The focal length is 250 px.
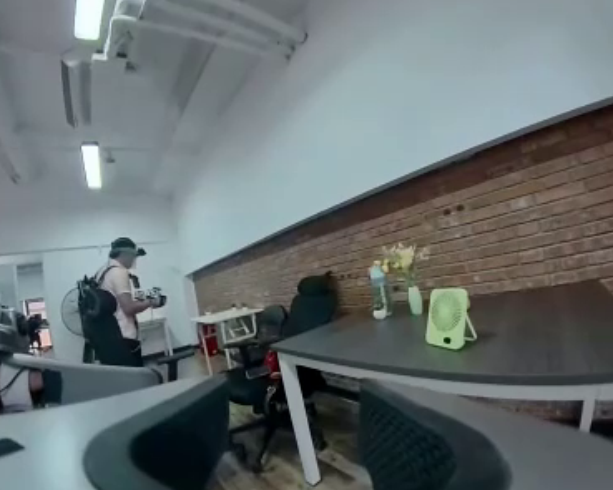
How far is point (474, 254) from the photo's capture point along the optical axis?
1133 millimetres

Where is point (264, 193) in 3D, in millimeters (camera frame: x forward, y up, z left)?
(2244, 473, 377)

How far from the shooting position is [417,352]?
0.647 metres

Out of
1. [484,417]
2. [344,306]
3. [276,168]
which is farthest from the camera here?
[276,168]

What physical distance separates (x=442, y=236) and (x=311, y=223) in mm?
1030

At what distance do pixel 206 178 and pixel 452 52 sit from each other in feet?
10.268

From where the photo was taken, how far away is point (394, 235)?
1.475 m

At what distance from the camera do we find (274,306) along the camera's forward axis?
2419 mm

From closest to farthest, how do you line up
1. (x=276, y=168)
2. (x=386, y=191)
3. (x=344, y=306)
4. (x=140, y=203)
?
(x=386, y=191), (x=344, y=306), (x=276, y=168), (x=140, y=203)

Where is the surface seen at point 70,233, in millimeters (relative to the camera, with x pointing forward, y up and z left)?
(3338, 260, 4082)

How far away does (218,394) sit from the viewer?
3.20 inches

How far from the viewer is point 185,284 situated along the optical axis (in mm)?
4564

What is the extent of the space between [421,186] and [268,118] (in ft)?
4.925

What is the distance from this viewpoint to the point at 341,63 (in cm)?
147.8

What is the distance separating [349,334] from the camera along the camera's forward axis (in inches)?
39.00

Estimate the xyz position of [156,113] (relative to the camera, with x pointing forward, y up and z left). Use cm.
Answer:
(266.0, 167.3, 184.7)

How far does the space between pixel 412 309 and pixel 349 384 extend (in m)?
1.079

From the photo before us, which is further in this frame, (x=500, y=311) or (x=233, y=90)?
(x=233, y=90)

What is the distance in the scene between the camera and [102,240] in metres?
3.713

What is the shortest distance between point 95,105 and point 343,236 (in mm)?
2485

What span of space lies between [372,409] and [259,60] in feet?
9.456

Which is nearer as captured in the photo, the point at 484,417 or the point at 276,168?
the point at 484,417

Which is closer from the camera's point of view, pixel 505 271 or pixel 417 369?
pixel 417 369
